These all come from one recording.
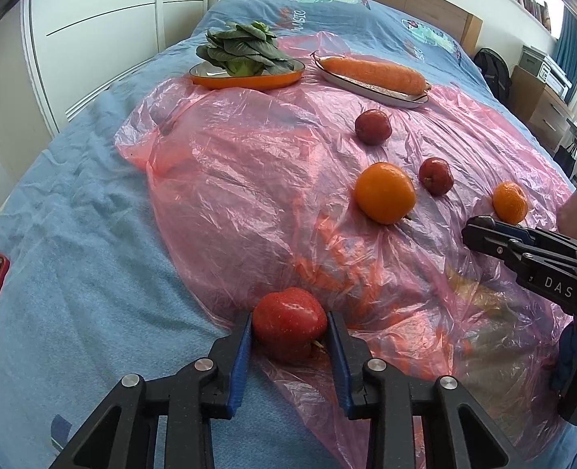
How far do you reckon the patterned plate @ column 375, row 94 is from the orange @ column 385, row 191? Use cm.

22.1 cm.

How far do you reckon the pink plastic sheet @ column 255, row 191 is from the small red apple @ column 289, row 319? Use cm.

7.8 cm.

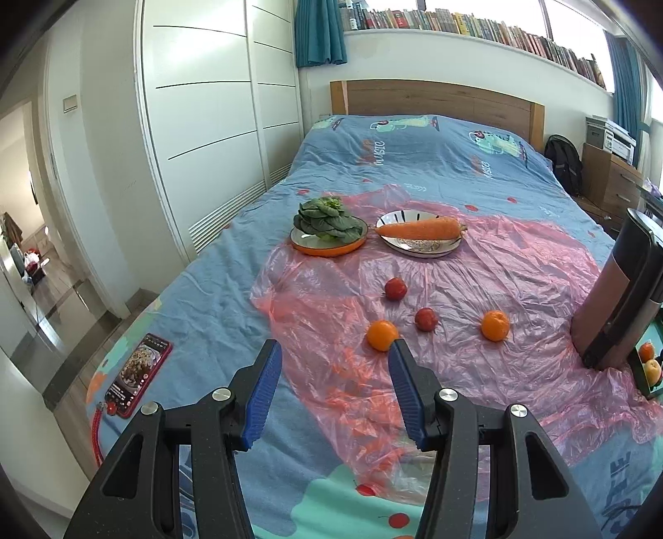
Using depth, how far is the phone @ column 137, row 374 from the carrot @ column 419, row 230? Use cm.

59.5 cm.

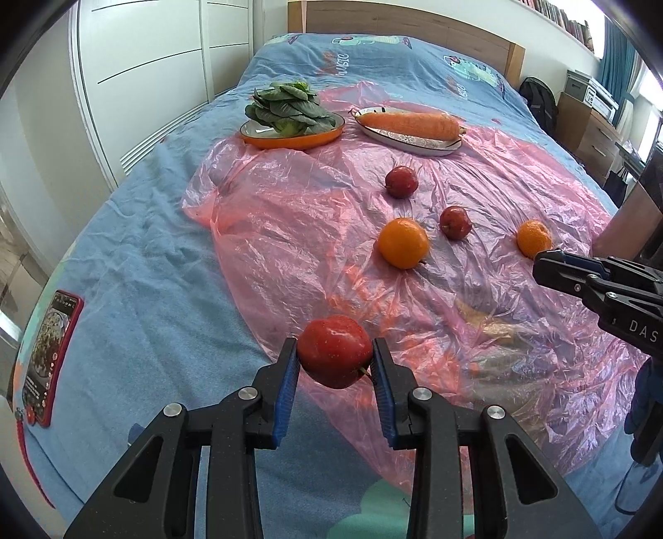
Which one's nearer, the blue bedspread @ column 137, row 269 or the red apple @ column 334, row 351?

The red apple.

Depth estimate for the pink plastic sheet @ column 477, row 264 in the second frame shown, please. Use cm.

43.2 cm.

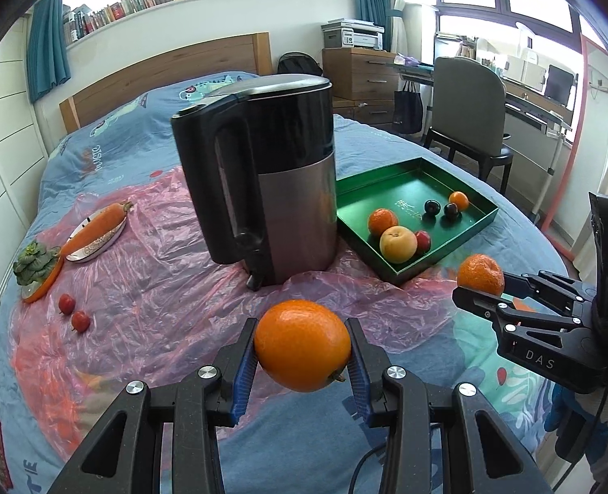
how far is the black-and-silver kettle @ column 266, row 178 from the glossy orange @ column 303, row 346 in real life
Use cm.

17.3 cm.

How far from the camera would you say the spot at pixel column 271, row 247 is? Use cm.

28.1 cm.

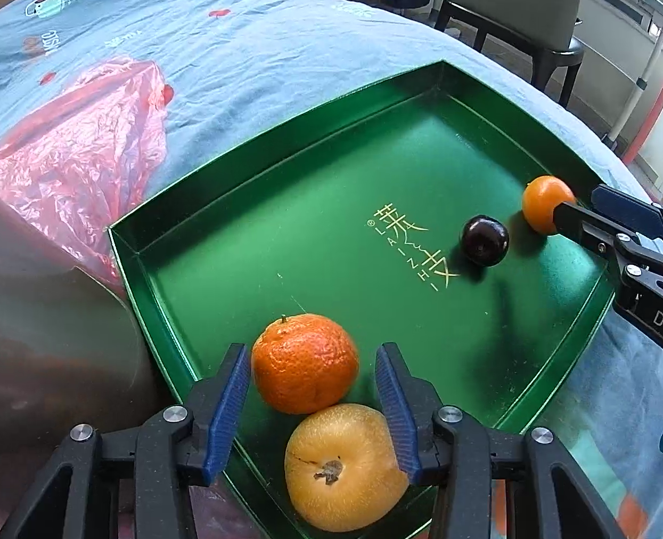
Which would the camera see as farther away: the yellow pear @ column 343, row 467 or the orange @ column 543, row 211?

The orange.

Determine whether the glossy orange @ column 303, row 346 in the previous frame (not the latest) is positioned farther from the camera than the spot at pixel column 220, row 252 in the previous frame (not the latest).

Nope.

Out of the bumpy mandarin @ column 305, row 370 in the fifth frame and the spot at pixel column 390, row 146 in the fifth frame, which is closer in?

The bumpy mandarin @ column 305, row 370 in the fifth frame.

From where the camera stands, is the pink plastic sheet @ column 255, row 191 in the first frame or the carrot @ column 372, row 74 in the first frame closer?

The pink plastic sheet.

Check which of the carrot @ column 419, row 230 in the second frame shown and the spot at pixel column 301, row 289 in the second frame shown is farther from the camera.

The carrot @ column 419, row 230 in the second frame shown.

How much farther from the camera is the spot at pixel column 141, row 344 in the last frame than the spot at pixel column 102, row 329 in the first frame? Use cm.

3.0 cm.

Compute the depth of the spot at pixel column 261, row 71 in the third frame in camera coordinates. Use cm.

75.7 cm.

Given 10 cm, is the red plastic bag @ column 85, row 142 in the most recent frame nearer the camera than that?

Nope.

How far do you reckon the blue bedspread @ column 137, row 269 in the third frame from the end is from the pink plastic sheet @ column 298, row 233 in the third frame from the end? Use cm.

16.7 cm.

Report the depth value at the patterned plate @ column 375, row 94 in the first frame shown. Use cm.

28.0 cm.

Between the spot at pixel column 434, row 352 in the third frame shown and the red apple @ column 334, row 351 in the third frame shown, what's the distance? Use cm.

9.0 cm.

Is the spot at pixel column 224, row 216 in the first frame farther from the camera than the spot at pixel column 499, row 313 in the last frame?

Nope.

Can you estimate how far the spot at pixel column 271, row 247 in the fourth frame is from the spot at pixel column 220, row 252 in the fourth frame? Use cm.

7.6 cm.

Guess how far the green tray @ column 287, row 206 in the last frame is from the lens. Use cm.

20.3 cm.

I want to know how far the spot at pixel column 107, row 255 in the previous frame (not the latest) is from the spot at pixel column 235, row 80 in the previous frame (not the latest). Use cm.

126.0 cm.

